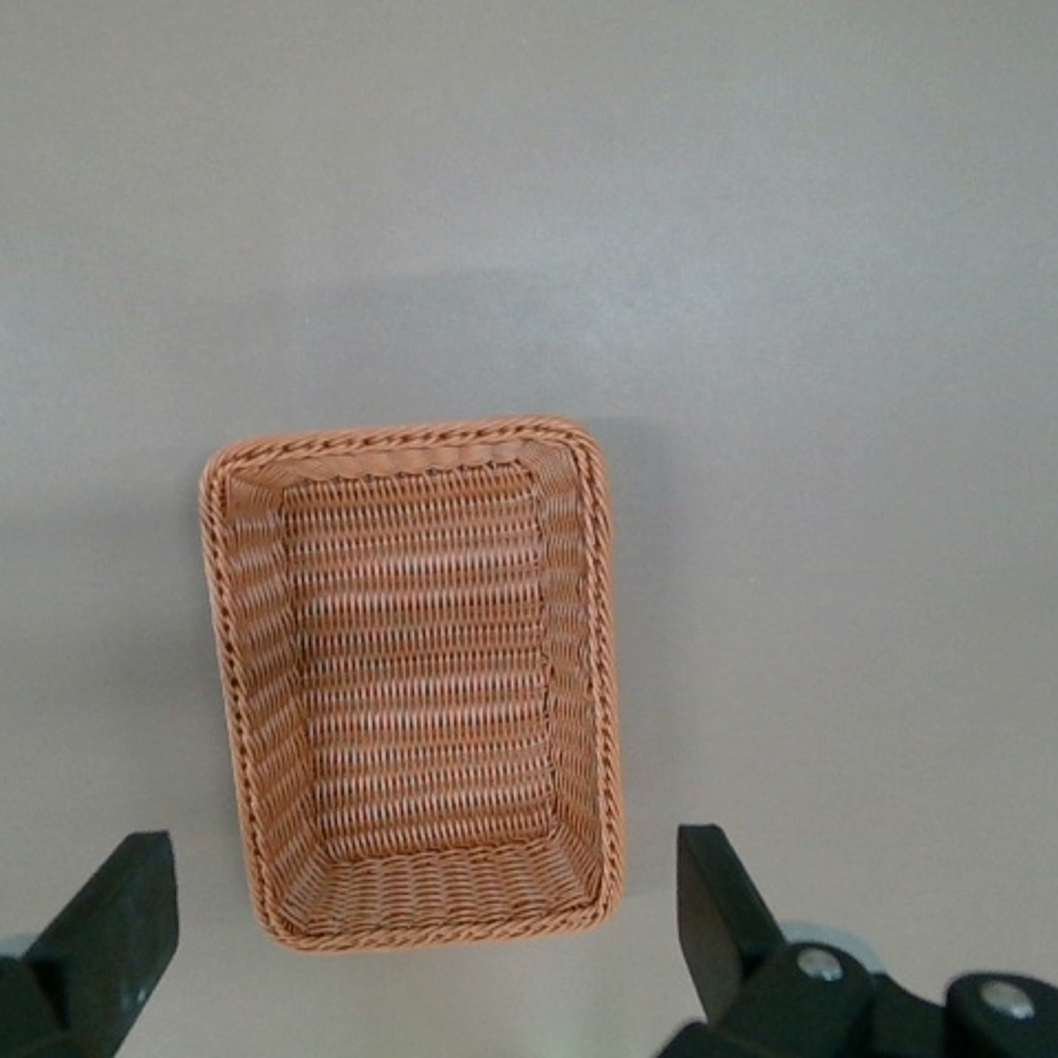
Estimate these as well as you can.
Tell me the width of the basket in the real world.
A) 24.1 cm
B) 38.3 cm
A
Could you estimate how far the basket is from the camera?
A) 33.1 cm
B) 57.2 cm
B
